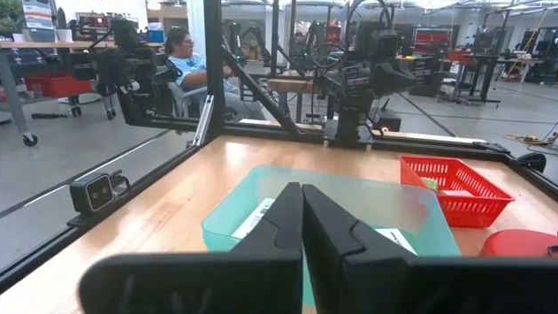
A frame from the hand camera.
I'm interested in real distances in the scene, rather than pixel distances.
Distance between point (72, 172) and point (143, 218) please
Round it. 2.4 meters
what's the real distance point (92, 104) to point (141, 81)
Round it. 4.7 meters
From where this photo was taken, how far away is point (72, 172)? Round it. 2.3 meters
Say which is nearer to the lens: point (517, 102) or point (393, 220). point (393, 220)
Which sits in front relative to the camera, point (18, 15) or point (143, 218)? point (143, 218)
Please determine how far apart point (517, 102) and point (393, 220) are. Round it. 5.8 meters
